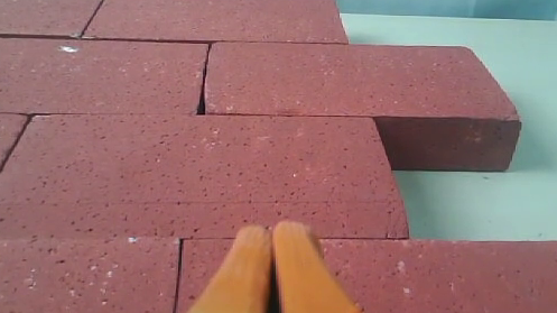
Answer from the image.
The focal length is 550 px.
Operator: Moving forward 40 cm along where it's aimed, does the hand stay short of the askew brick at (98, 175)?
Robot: no
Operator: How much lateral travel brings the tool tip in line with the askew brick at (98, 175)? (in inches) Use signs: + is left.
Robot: +4.1
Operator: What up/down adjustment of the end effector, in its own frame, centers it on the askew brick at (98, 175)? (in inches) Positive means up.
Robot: -3.0
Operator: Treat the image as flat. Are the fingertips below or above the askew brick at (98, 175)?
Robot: below
